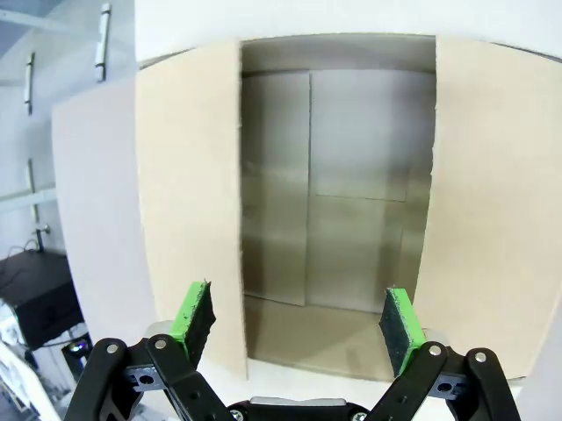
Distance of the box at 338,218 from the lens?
Its depth is about 311 millimeters.
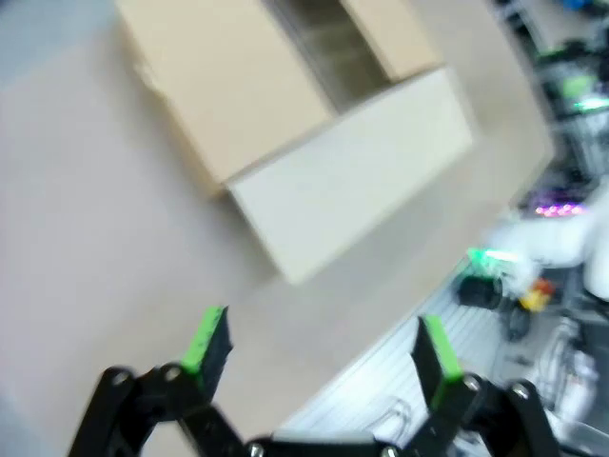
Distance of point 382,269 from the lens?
Its depth is about 501 millimeters.
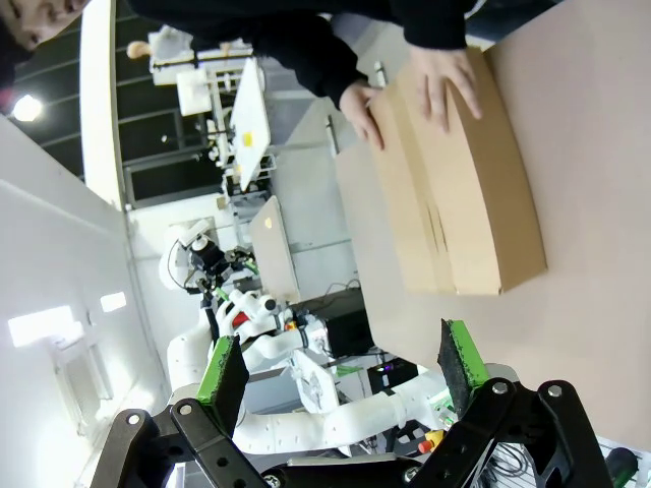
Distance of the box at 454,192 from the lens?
Its depth is about 486 millimeters.
